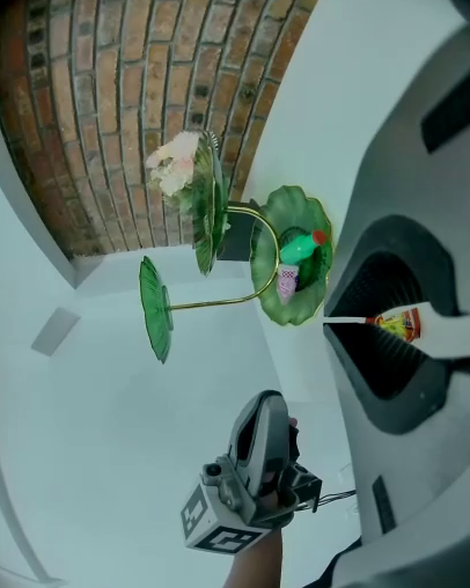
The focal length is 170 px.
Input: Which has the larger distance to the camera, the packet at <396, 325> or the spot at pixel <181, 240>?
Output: Of the packet at <396, 325> and the spot at pixel <181, 240>, the one farther from the camera is the spot at pixel <181, 240>.
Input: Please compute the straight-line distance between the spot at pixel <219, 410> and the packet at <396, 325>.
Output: The vector from the spot at pixel <219, 410> to the packet at <396, 325> has a length of 66.8 cm.
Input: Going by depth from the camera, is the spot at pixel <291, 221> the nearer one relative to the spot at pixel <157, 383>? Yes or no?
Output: Yes.
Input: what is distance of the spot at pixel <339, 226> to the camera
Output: The range from the camera to the spot at pixel <339, 226> is 23.4 cm.
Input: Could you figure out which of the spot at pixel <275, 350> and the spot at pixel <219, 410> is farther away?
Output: Between the spot at pixel <275, 350> and the spot at pixel <219, 410>, the more distant from the lens is the spot at pixel <219, 410>.
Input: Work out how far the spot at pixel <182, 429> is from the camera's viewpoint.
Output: The camera depth at the spot at pixel <182, 429> is 54.1 cm.
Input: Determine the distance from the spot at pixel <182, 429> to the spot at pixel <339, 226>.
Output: A string stretched from the spot at pixel <182, 429> to the spot at pixel <339, 226> would measure 77.4 cm.
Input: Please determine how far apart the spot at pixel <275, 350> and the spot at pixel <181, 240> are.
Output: The distance of the spot at pixel <275, 350> from the spot at pixel <181, 240> is about 60.7 cm.
